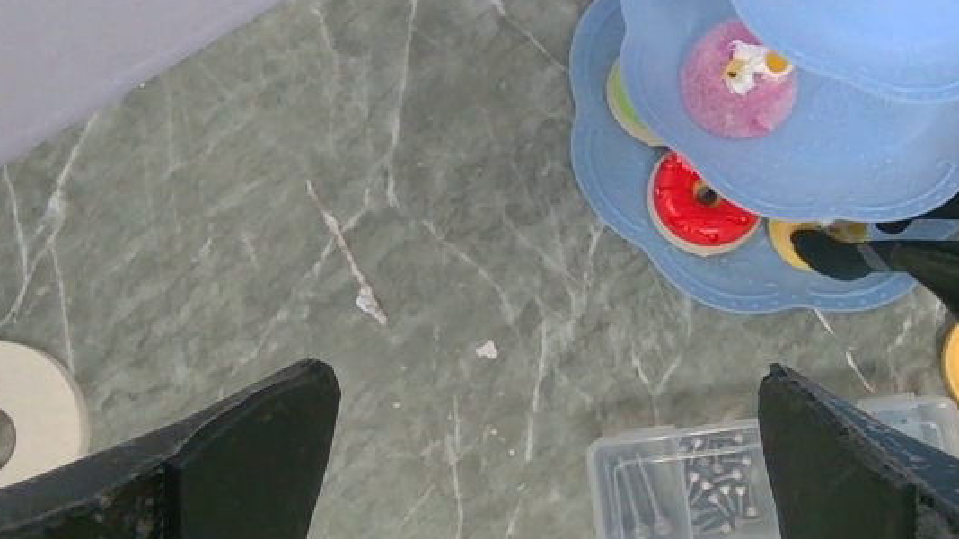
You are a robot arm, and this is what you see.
Where is the red doughnut left-right relative to the gripper fingers, and how far? Roughly is fine. Spell it out. right eight centimetres
distance gripper fingertips→the pink cake? Roughly is fine. Spell it out. twenty-four centimetres
How far must you still advance to be level with the red doughnut? Roughly is fine. Spell it out. twenty-three centimetres
